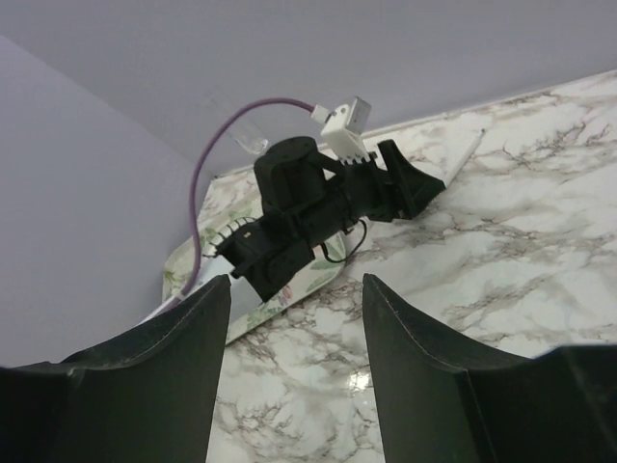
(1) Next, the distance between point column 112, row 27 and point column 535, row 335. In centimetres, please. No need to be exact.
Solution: Approximately 76 centimetres.
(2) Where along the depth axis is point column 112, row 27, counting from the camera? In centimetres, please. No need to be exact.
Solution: Approximately 62 centimetres.
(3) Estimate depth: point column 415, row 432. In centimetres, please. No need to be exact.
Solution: Its depth is about 7 centimetres.
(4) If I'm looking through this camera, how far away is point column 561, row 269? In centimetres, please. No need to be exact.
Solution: About 42 centimetres.
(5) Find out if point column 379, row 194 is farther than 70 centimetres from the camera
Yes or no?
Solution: No.
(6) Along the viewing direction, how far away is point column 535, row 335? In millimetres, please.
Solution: The depth is 409 millimetres.
